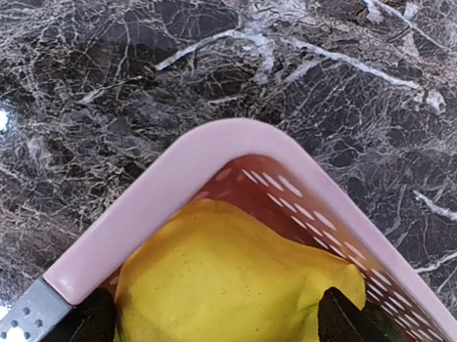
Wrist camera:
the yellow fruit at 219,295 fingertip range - 1.2 cm.
